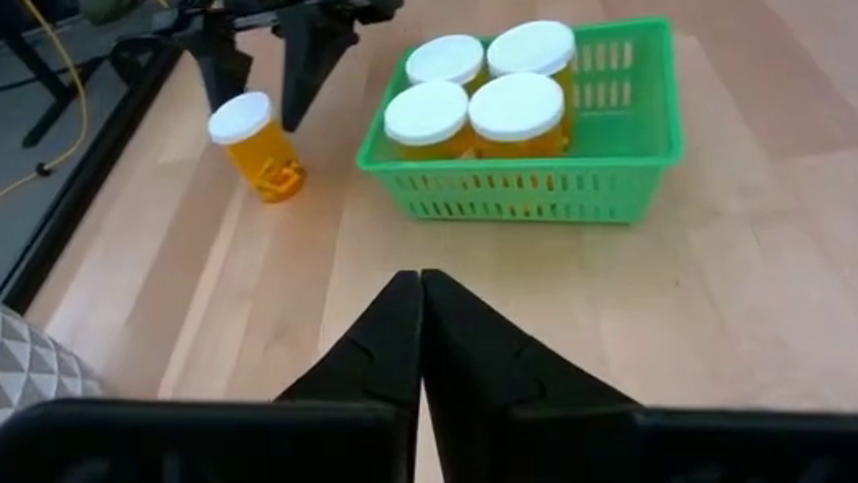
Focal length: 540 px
### Looking from the camera, should the label 'the pill bottle at column 244, row 127 is on the right of the white cap at column 519, row 103' be rejected?
yes

### After trading the spots of the pill bottle at column 244, row 127 and the white cap at column 519, row 103, which way would the pill bottle at column 244, row 127 have moved in the picture, left or right?
right

